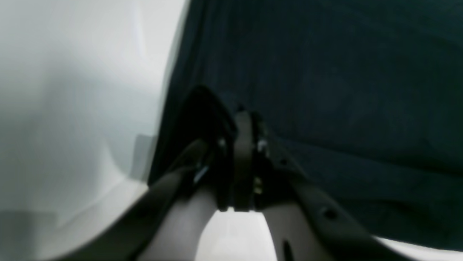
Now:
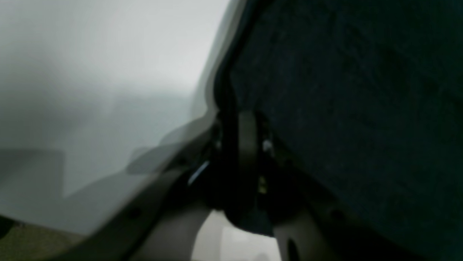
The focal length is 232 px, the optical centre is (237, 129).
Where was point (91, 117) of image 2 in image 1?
out of view
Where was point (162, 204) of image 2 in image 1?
on the gripper
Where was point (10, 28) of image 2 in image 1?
out of view
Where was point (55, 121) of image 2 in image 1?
out of view
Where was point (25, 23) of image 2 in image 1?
out of view
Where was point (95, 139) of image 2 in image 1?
out of view
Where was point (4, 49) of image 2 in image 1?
out of view
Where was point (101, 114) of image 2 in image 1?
out of view
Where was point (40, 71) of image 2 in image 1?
out of view
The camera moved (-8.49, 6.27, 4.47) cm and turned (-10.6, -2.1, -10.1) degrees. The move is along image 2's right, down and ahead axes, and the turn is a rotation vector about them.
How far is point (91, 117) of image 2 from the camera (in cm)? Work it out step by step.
Match in image 1: out of view, so can't triangulate
Estimated depth: about 10.4 cm
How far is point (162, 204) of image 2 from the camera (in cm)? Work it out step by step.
Match in image 1: it moves with the camera, so can't triangulate
Estimated depth: about 6.5 cm
